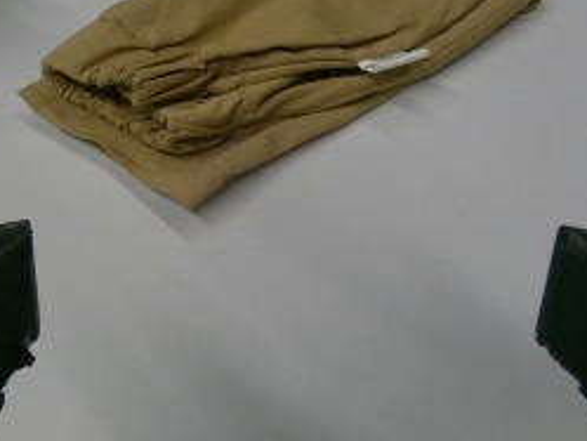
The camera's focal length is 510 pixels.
> Guess how far the small white label located at (392, 62) is from the lens. (Unit: cm) A rough figure will do. Say it as you would aloud.
twenty-two centimetres
> How far would I have to move to get from the trousers located at (291, 45) to the small white label located at (392, 62) in a straight line (cm)? A rough figure will do. Say it as you would aloud.
four centimetres
> Between point (338, 180) and point (458, 279), what's the distance (cm)? A rough figure will do. Say it as you would aloud.
six centimetres
